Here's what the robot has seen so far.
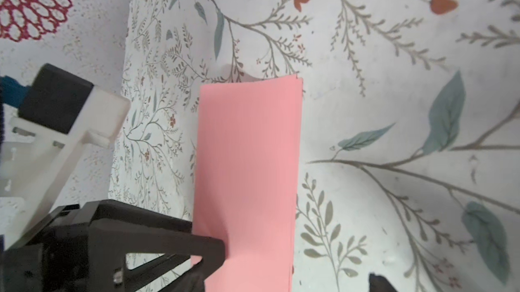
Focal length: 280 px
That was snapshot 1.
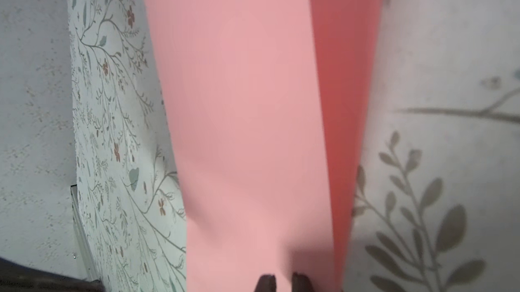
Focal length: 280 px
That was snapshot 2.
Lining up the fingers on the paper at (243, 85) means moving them 0.014 meters to the left and 0.057 meters up.
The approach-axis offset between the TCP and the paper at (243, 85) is 0.034 meters.
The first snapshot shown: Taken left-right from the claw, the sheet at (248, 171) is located 0.023 meters to the left.
